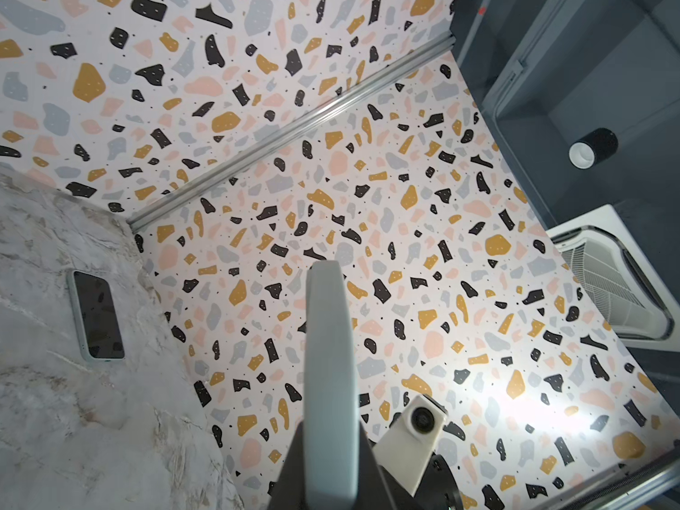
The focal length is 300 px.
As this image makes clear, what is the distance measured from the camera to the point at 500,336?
772 mm

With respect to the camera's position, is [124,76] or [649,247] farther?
[649,247]

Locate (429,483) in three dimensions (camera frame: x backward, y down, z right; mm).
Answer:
(-315, 224, 93)

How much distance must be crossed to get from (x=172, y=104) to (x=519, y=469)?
3.394 ft

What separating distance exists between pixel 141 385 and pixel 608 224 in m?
2.598

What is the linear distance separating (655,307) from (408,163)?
2.198 metres

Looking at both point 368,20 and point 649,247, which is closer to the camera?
point 368,20

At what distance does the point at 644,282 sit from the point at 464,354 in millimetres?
2005

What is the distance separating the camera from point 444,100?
847 mm

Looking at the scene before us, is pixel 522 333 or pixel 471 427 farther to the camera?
pixel 522 333

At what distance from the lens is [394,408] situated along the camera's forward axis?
2.403 ft

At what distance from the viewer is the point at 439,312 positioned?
78.2cm

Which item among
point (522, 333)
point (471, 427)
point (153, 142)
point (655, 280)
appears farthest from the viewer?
point (655, 280)

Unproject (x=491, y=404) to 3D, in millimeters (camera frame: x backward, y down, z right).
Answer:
(-736, 336, 361)

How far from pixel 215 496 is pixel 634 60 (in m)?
3.260

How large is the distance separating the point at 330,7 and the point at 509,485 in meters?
1.013

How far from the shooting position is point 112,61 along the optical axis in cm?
45.2

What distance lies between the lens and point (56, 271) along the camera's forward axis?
0.459m

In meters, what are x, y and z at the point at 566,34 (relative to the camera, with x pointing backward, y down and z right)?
(-2.197, -1.389, 1.518)

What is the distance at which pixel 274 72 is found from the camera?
0.638 meters

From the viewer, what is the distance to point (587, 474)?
0.694 m

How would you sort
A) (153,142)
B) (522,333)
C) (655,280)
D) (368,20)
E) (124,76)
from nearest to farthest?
(124,76) < (153,142) < (368,20) < (522,333) < (655,280)

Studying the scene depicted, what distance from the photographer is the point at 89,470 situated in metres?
0.357
